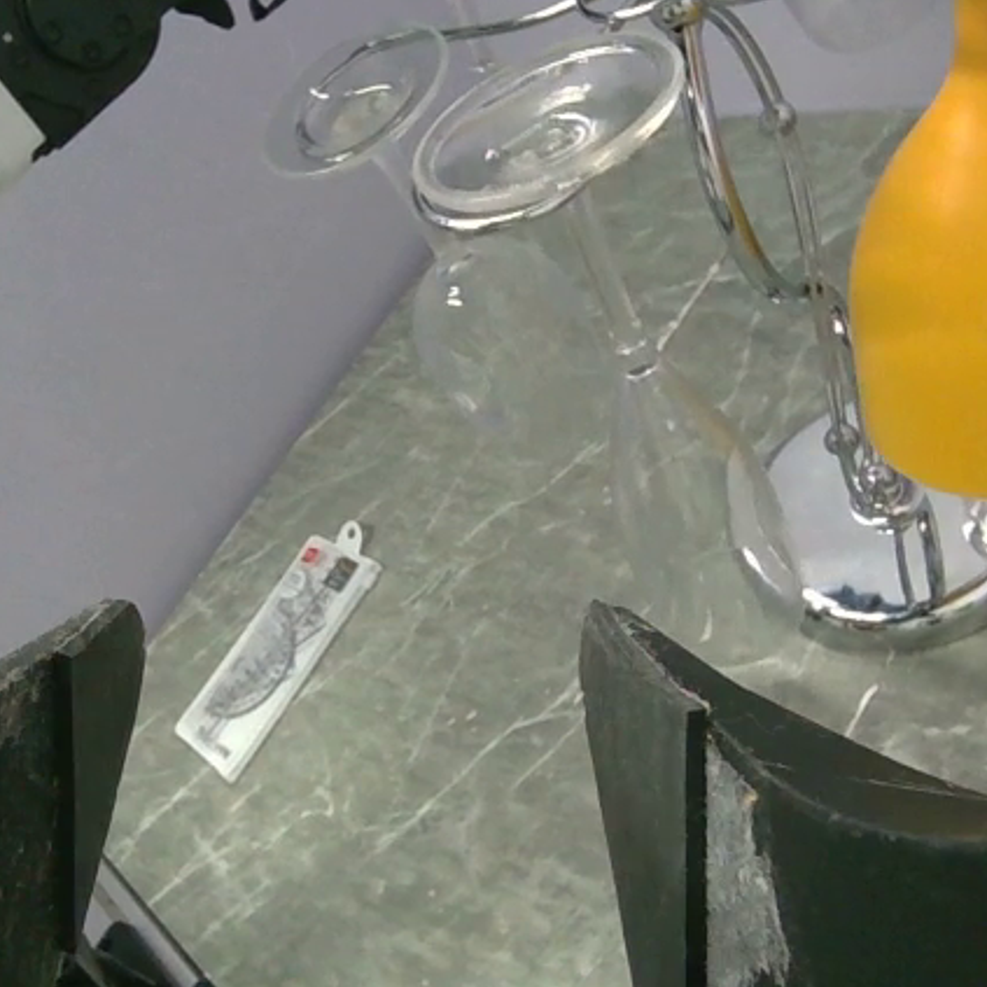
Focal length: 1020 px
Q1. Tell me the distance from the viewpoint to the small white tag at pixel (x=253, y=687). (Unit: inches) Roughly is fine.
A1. Its depth is about 28 in.

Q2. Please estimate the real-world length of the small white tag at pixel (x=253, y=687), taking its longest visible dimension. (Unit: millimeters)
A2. Around 190 mm, longest side.

